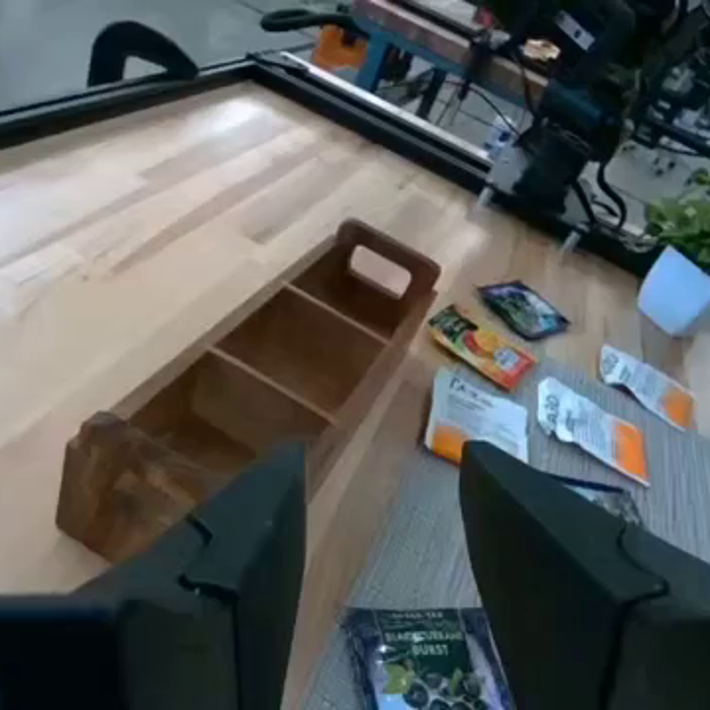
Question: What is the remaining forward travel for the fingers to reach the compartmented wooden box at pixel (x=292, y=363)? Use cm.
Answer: 24.3 cm from the fingertips.

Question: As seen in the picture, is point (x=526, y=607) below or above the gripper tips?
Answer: In the picture, point (x=526, y=607) is below the gripper tips.

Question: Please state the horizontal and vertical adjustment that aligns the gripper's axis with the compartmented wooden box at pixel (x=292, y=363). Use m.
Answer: It's 0.038 m to the left and 0.070 m down.

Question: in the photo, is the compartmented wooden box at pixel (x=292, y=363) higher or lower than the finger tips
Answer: The compartmented wooden box at pixel (x=292, y=363) is higher in the photo.

